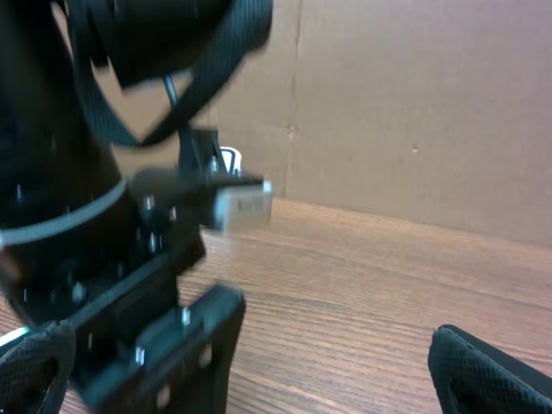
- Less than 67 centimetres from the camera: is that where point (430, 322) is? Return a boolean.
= True
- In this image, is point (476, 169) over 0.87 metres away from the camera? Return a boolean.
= False
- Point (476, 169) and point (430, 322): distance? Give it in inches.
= 10.7
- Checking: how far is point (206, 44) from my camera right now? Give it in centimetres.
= 12.3
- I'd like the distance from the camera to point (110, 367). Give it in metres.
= 0.123
